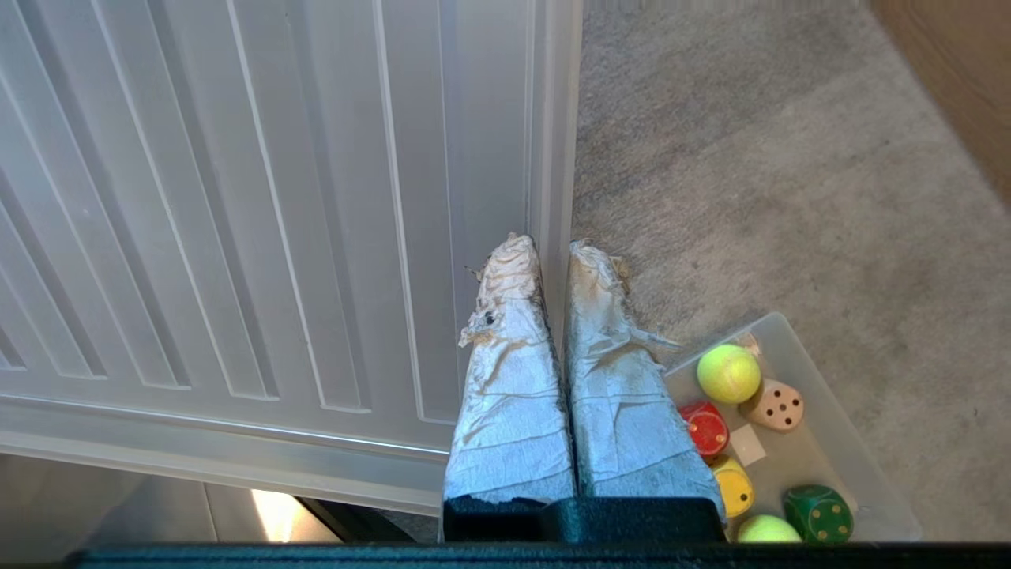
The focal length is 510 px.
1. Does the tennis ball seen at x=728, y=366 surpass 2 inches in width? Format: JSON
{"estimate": true}
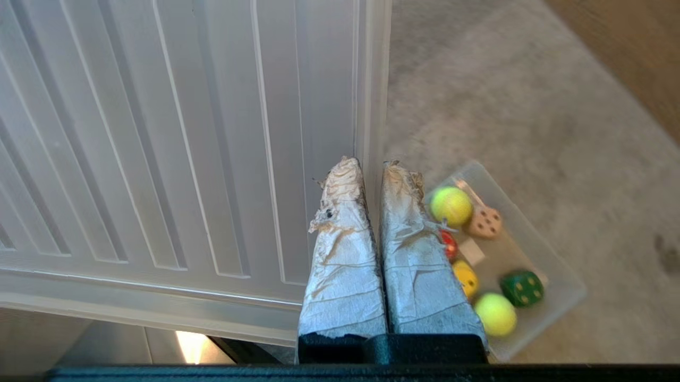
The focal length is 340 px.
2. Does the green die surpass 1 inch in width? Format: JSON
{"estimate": true}
